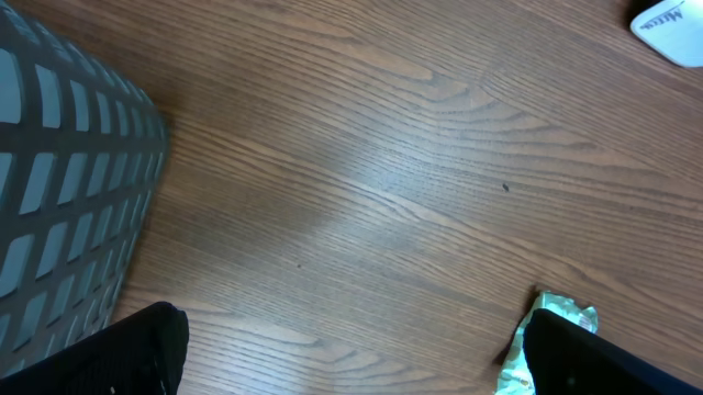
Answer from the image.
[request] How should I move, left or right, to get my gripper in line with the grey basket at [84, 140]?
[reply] left
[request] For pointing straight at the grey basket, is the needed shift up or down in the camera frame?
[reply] up
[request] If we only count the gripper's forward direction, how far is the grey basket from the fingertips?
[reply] about 8.7 centimetres
